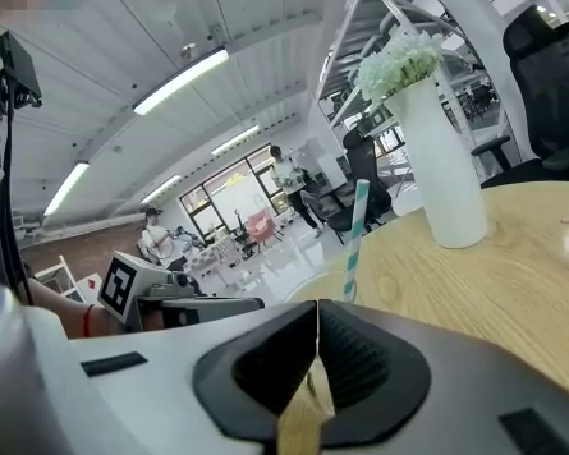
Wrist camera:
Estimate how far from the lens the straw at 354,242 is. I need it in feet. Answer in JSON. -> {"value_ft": 0.3}
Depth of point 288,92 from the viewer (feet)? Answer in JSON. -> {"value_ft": 11.7}
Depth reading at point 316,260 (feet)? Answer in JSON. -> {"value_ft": 8.3}
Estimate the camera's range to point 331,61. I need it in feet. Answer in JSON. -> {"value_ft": 4.9}
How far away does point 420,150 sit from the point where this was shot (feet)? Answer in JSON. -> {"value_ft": 0.7}
